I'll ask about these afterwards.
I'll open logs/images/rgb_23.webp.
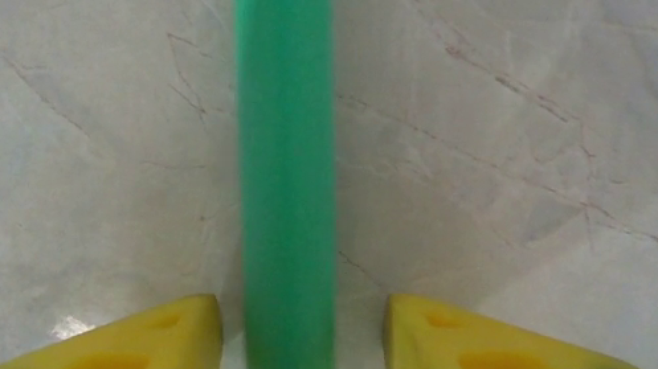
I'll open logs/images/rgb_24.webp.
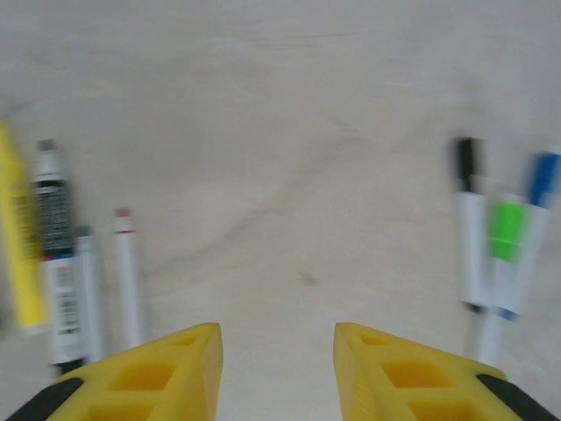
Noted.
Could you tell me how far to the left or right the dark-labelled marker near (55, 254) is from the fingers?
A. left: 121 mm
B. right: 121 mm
A
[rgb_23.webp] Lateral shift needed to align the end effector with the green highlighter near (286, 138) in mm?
left: 2 mm
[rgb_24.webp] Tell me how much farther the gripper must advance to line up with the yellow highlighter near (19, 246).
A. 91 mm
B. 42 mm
A
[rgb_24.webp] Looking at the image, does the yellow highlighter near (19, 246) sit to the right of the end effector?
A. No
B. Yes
A
